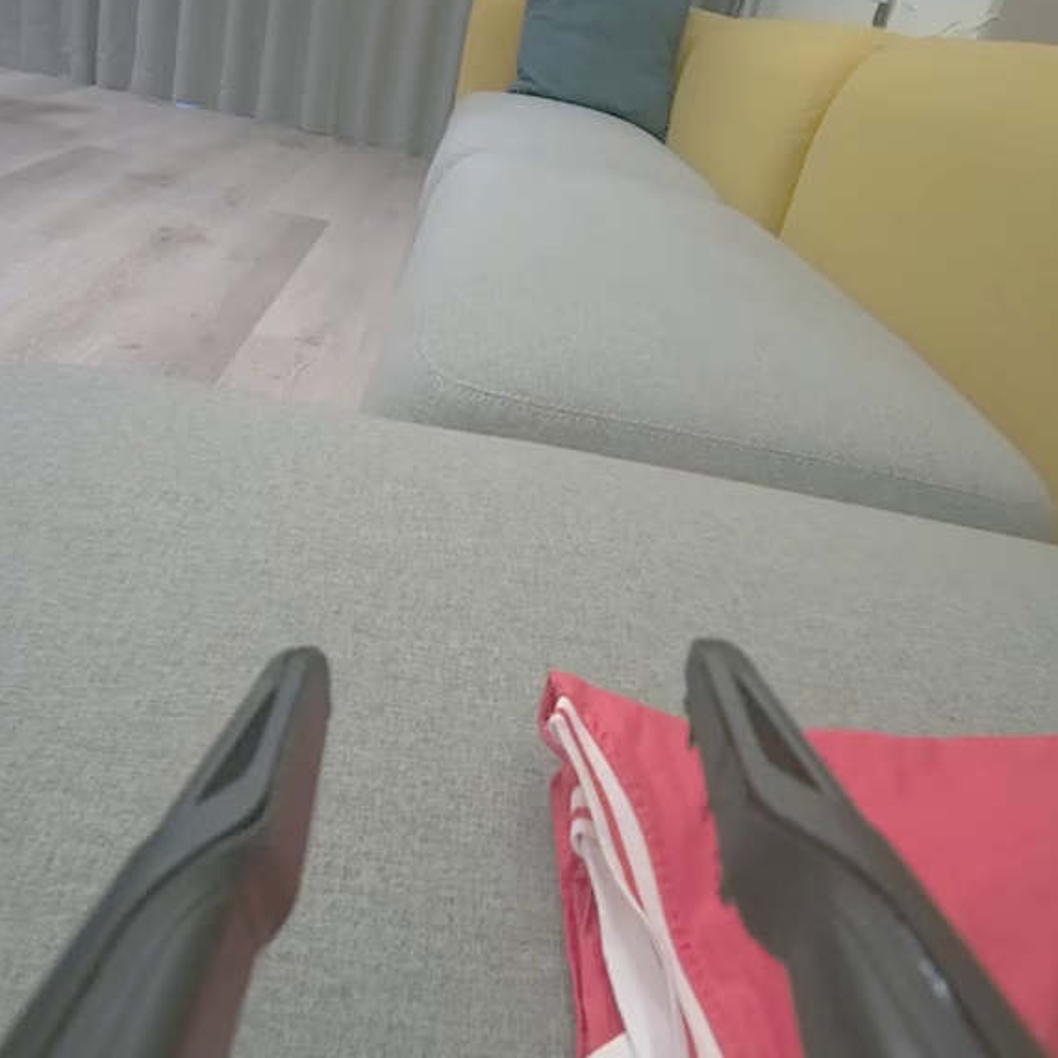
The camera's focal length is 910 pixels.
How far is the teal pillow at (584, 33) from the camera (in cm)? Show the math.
Real size ~ 43.4 cm
Opposite edges: (524, 21), (677, 52)
Size in the image = sqrt((677 - 524)**2 + (52 - 21)**2) = 156 px
Depth = focal length * real size / size in the image = 910 * 43.4 / 156 = 253.2 cm
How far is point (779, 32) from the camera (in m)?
1.90
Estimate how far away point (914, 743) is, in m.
0.28
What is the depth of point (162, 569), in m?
0.32
